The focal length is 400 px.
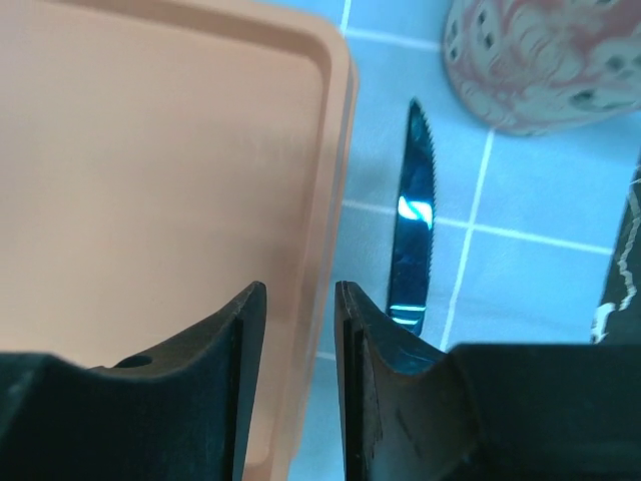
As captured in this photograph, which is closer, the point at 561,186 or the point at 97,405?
the point at 97,405

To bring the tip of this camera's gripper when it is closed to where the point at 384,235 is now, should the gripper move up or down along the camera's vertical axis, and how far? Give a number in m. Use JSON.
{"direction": "up", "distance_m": 0.021}

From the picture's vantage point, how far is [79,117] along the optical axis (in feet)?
0.604

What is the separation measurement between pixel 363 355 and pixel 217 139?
0.447 feet

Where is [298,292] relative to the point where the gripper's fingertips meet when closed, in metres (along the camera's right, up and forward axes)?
(-0.003, -0.006, 0.040)

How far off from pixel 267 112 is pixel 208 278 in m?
0.083

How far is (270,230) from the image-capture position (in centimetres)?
18.8

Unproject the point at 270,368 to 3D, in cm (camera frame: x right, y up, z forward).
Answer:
(-2.6, -6.4, 20.3)

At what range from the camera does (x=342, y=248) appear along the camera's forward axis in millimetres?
203

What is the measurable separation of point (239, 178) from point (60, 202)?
0.293 ft

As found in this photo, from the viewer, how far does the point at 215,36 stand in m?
0.177

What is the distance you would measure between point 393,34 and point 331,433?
20.9cm

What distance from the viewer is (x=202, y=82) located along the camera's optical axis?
18.0 centimetres

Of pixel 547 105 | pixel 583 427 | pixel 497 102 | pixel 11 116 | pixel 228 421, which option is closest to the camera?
pixel 583 427

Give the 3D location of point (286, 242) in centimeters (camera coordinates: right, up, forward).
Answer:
(-1.6, 0.1, 18.8)

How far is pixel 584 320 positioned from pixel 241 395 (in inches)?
7.45

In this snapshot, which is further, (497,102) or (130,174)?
(130,174)

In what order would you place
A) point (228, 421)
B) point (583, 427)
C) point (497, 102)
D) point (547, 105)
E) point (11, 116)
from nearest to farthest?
point (583, 427) → point (228, 421) → point (547, 105) → point (497, 102) → point (11, 116)

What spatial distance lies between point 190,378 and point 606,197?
8.53 inches

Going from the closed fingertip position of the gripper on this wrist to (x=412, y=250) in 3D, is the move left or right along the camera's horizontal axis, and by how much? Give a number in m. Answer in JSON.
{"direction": "right", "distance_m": 0.054}

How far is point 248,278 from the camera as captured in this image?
0.628 ft

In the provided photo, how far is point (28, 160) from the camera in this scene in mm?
188

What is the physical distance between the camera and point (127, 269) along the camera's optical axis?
0.193 m

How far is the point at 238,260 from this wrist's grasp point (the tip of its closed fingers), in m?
0.053

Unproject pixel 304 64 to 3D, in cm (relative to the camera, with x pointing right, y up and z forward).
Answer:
(-0.7, 8.1, 17.7)

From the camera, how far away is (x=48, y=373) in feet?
0.106

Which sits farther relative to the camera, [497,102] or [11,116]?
[11,116]
